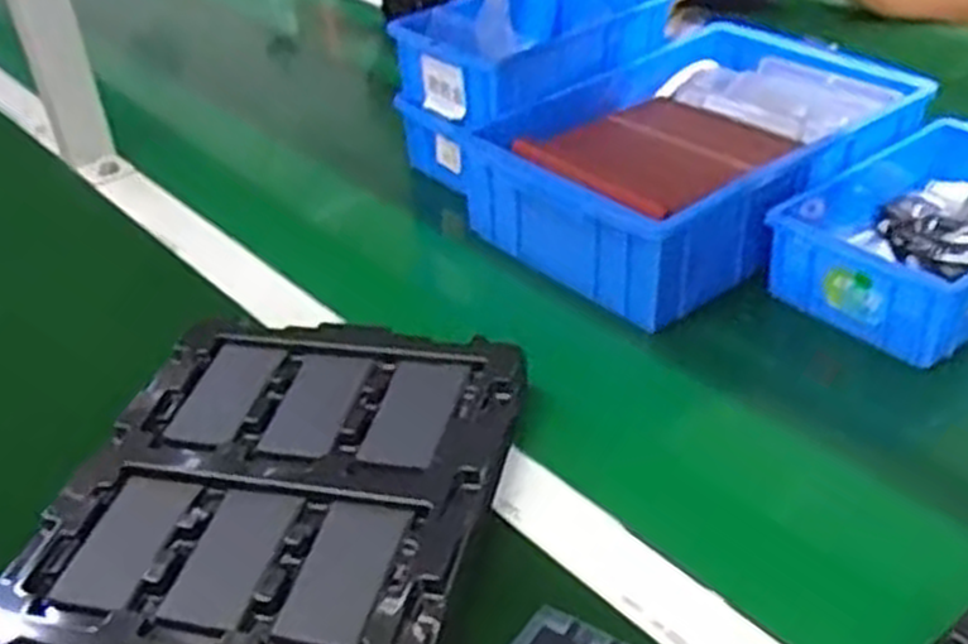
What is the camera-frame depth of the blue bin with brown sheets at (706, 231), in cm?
74.7
